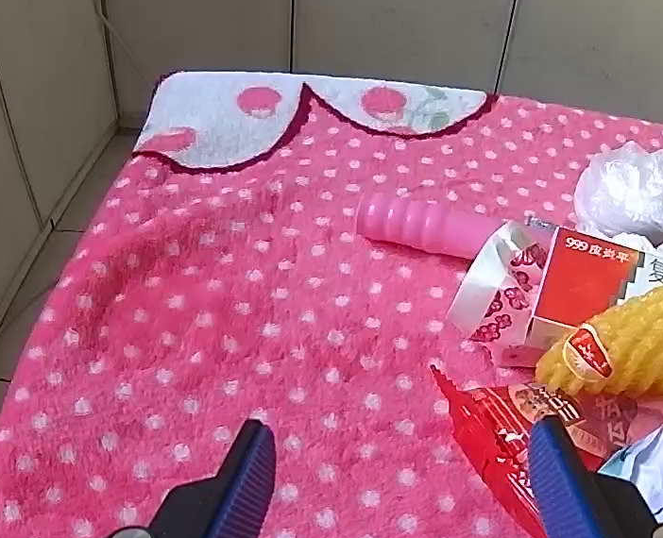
Of the point at (104, 411) and the point at (124, 195), which has the smaller depth? the point at (104, 411)
Is the point at (376, 128) or is the point at (255, 327) the farther one from the camera? the point at (376, 128)
Measure the straight-line distance from the point at (127, 282) to the point at (70, 209). [mm] around 851mm
What's the camera's distance to the point at (127, 282)? [mm] around 259mm
Which sits closer to the camera, the point at (70, 209) or the point at (656, 353), in this frame? the point at (656, 353)
Please compute the straight-line distance between the point at (104, 411) and the point at (376, 128). [mm] around 232mm
how far away is the point at (124, 195) from the point at (255, 327)
[mm] around 112mm
